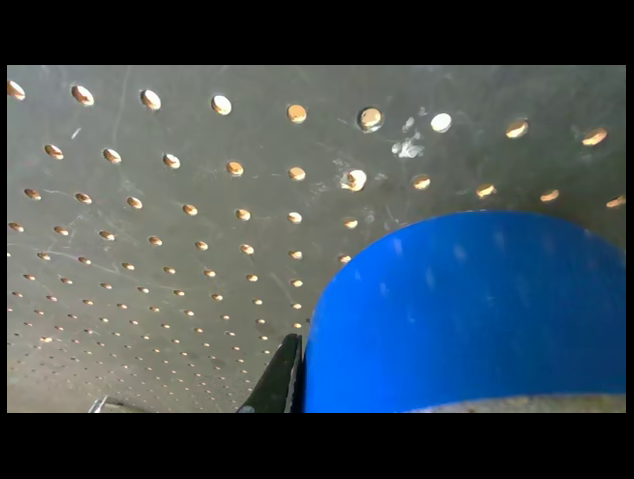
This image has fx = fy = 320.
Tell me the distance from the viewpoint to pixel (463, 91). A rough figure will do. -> around 70 millimeters
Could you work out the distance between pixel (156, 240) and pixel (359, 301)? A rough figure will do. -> around 86 millimeters
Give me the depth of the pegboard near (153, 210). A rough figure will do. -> around 107 millimeters
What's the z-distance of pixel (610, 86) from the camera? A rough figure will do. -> around 67 millimeters
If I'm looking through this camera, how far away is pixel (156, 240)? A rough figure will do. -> around 121 millimeters
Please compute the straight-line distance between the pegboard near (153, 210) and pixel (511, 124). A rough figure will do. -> around 108 millimeters
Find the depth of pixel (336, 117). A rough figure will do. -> around 78 millimeters
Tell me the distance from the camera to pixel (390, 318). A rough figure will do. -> around 64 millimeters
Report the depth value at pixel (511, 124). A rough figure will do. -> around 74 millimeters
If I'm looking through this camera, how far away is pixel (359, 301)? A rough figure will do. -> around 73 millimeters
